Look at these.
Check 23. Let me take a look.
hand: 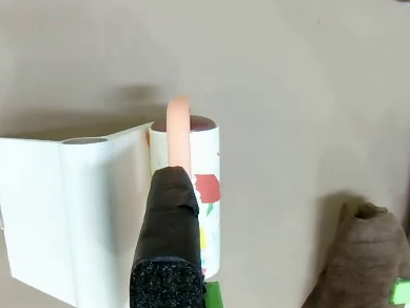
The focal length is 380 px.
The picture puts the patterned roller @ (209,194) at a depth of 23.6 centimeters.
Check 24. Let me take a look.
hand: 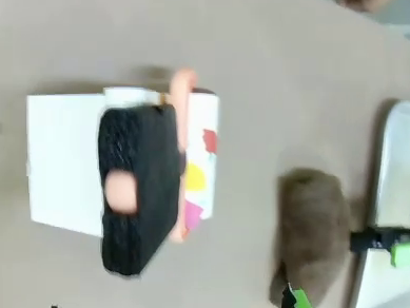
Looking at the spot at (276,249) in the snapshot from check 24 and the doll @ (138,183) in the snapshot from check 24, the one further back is the spot at (276,249) in the snapshot from check 24.
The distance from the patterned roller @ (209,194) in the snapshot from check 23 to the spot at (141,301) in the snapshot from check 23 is 14.0 centimeters.
